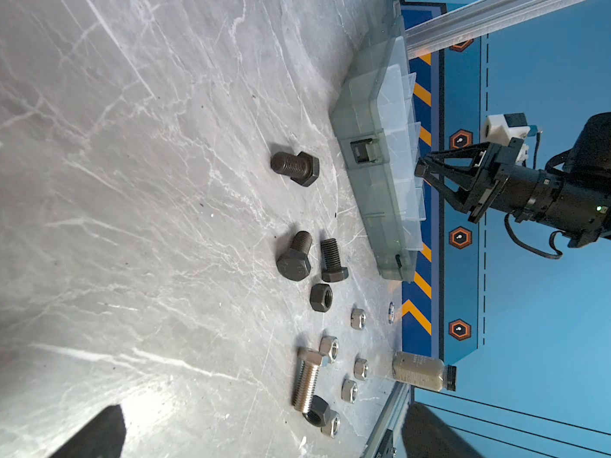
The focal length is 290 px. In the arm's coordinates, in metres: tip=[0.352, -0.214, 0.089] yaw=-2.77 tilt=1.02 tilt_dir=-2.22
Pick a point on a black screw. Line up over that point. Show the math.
Black screw: at (294, 264)
Spot straight below the gripper: (131, 371)
Offset right in the picture ≈ 0.124 m
Offset up in the picture ≈ 0.044 m
Picture right, in the arm's axes = (cos(yaw), sin(yaw)) = (cos(-2.77), sin(-2.77)) = (-0.932, -0.363)
Picture up, in the arm's axes = (-sin(yaw), cos(yaw)) = (0.363, -0.932)
Move = offset right * picture right + offset up * picture up = 0.124 * (-0.932, -0.363) + 0.044 * (0.363, -0.932) = (-0.100, -0.086) m
Goal = tip + move = (0.352, -0.214) + (-0.100, -0.086) = (0.252, -0.300) m
Distance to move = sqrt((-0.100)^2 + (-0.086)^2) = 0.132 m
Already lined up (within 0.02 m)? 0.132 >= 0.02, so no
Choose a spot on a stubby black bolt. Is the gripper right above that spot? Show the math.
Stubby black bolt: at (334, 273)
Spot straight below the gripper: (131, 371)
Offset right in the picture ≈ 0.207 m
Offset up in the picture ≈ 0.033 m
Picture right, in the arm's axes = (cos(yaw), sin(yaw)) = (cos(-2.77), sin(-2.77)) = (-0.932, -0.363)
Picture up, in the arm's axes = (-sin(yaw), cos(yaw)) = (0.363, -0.932)
Move = offset right * picture right + offset up * picture up = 0.207 * (-0.932, -0.363) + 0.033 * (0.363, -0.932) = (-0.181, -0.106) m
Goal = tip + move = (0.352, -0.214) + (-0.181, -0.106) = (0.171, -0.320) m
Distance to move = sqrt((-0.181)^2 + (-0.106)^2) = 0.210 m
Lined up (within 0.02 m)? 0.210 >= 0.02, so no
